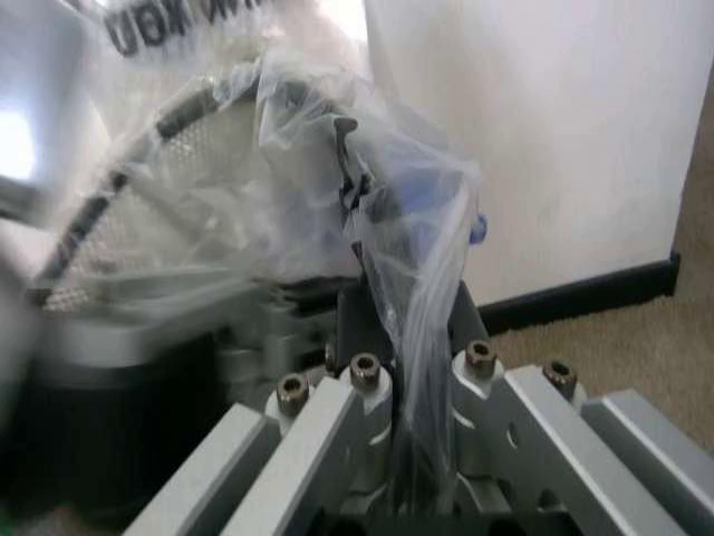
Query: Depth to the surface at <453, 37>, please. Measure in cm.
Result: 40.3 cm
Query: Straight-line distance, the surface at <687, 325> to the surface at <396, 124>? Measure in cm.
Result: 61.9 cm
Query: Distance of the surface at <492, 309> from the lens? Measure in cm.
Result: 57.1 cm
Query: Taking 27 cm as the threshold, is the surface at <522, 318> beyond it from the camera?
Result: Yep
